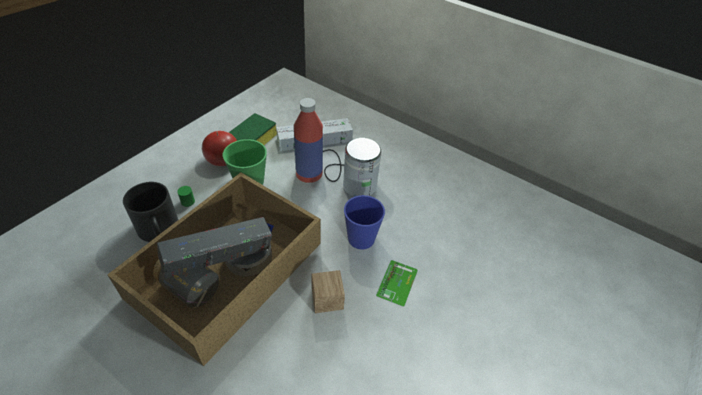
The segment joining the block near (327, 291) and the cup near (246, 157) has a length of 15 in.
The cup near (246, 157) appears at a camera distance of 38 in.
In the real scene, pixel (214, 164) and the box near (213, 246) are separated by 12 in, point to point.
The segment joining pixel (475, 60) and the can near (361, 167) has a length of 16 in.
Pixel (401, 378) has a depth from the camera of 28 in.
